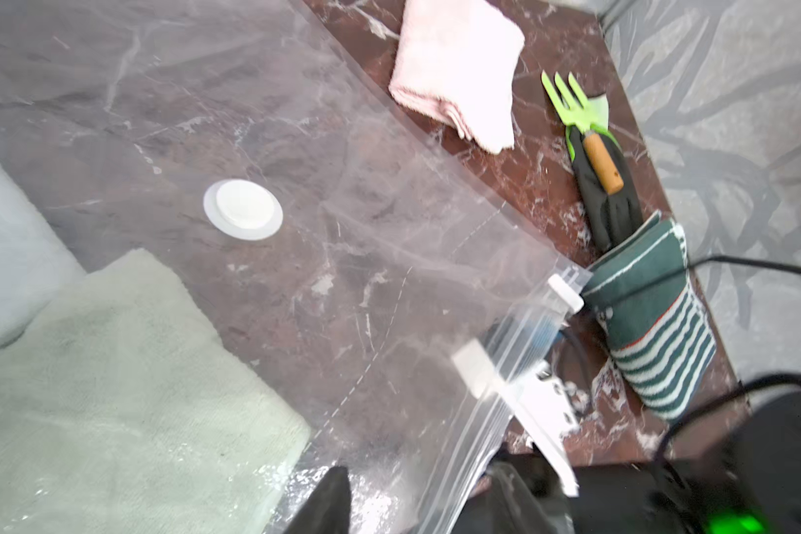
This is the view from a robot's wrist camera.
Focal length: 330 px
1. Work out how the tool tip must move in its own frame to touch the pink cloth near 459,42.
Right 4.6 cm, up 15.7 cm, forward 39.2 cm
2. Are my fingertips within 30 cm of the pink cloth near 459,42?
No
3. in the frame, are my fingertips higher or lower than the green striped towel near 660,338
Lower
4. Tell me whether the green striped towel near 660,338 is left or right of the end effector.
Right
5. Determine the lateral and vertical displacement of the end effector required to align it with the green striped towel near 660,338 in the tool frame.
Right 28.3 cm, down 13.1 cm
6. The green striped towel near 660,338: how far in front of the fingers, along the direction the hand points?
Approx. 26.2 cm
